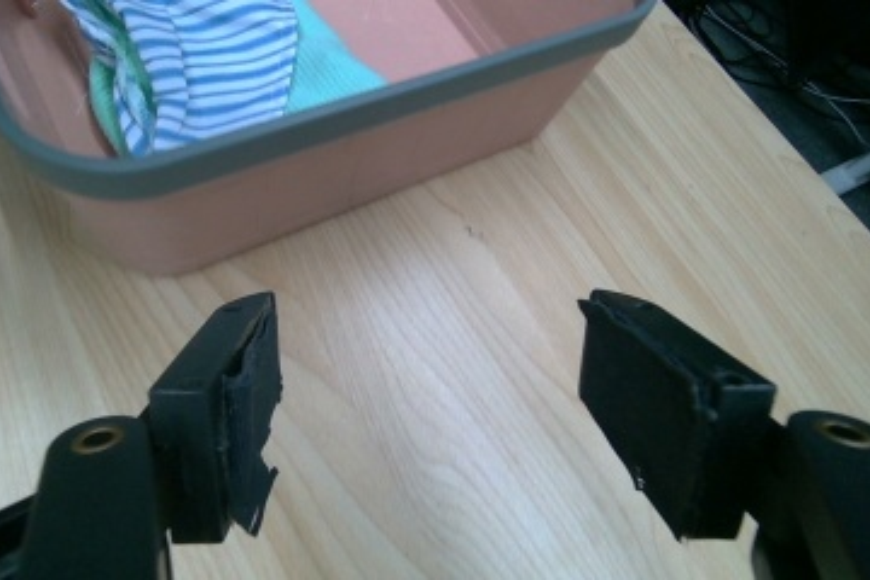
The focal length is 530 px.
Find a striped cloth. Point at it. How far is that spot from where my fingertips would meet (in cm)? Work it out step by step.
Where the fingertips would meet: at (427, 320), depth ≈ 11.2 cm
Striped cloth: at (192, 64), depth ≈ 23.9 cm
Ahead = object depth − fingertip depth = 23.9 − 11.2 = 12.7 cm
Right of the fingertips ≈ -9.7 cm
Down from the fingertips ≈ -11.0 cm
Straight-line distance = √(ahead² + right² + down²) = √(12.7² + (-9.7)² + (-11.0)²) = 19.4 cm
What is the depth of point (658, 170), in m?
0.31
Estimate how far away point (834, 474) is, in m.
0.06
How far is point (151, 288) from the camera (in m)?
0.22
